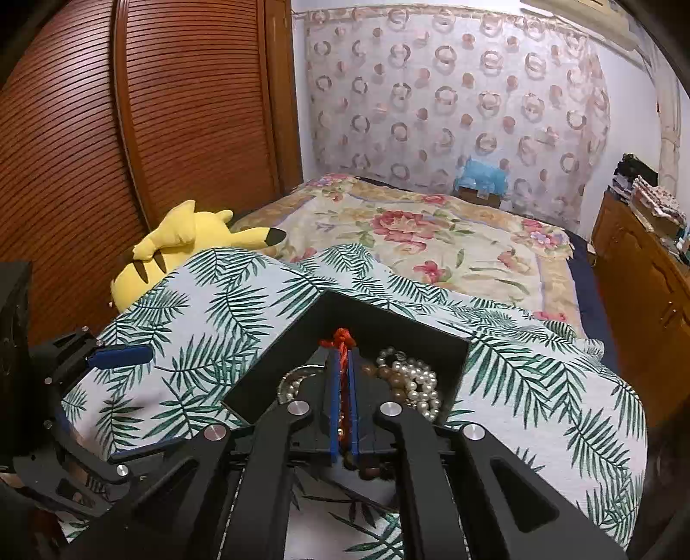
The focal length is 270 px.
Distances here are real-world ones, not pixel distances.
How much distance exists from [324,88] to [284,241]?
164.1 centimetres

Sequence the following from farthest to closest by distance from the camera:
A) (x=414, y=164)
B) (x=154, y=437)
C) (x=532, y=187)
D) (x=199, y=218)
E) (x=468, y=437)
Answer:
(x=414, y=164) → (x=532, y=187) → (x=199, y=218) → (x=154, y=437) → (x=468, y=437)

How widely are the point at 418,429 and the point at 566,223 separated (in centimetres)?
211.1

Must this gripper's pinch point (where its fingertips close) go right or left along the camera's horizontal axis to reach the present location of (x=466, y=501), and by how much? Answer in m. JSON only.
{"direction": "right", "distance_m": 0.032}

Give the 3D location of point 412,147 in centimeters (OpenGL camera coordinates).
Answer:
(50.4, 106.0, -171.0)

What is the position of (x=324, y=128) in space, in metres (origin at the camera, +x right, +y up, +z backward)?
(-0.155, 1.348, -1.909)

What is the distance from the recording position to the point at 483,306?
1.745 ft

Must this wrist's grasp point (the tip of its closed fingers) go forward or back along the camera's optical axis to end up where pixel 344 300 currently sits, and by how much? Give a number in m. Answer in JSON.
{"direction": "forward", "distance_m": 0.088}

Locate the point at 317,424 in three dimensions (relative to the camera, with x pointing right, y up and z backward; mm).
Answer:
(-8, -42, -76)

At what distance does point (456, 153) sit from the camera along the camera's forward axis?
159.2cm

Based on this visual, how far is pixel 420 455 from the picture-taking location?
58mm

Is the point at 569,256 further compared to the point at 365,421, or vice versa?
the point at 569,256

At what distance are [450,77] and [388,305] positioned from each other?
1.867 meters

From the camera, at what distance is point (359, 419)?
78mm

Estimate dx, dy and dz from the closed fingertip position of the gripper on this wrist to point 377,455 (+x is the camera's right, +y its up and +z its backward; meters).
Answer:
(0.008, -0.011, 0.064)

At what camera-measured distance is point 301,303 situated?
296 millimetres

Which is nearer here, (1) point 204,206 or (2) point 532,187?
(1) point 204,206

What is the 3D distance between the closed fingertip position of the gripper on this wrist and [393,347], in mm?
99

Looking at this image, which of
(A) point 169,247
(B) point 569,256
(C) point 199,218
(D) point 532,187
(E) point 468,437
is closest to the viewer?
(E) point 468,437

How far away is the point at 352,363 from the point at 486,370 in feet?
0.562

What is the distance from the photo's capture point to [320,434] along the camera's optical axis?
0.236 feet

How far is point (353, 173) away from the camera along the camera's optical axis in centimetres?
206.5

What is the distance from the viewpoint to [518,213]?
1.568 metres

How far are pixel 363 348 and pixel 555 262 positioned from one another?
101.5 cm

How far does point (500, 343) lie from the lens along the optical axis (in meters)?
0.233

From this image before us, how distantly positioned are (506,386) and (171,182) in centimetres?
106.5

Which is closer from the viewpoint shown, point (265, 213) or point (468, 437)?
point (468, 437)
